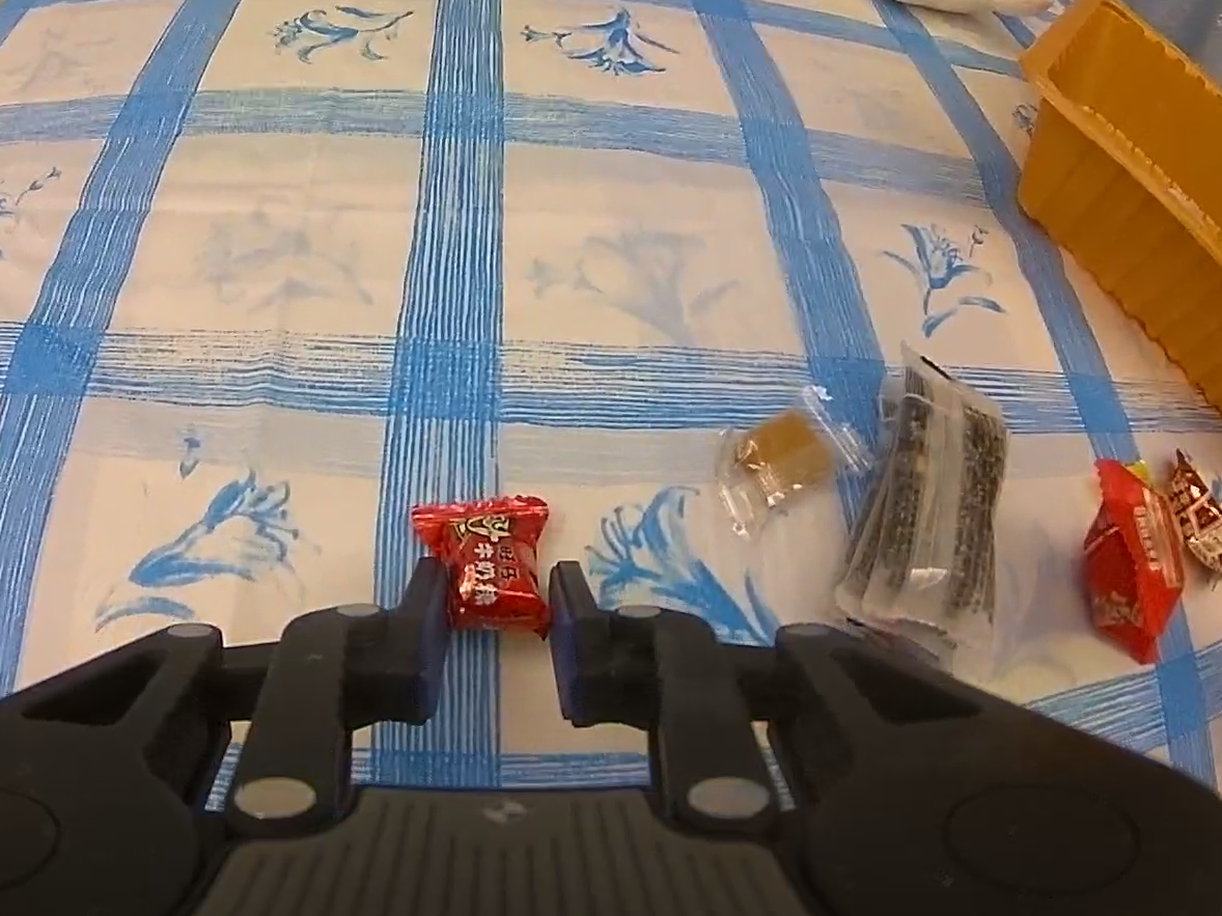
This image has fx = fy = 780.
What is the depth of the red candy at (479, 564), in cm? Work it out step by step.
Actual size ≈ 2.7 cm
Opposite edges: (479, 500), (479, 628)
Size in the image = 628 - 500 = 128 px
Depth = focal length × actual size / size in the image = 780 × 2.7 / 128 = 16.5 cm
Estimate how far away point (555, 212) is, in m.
0.24
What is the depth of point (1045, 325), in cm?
24.0
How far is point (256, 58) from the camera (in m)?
0.28
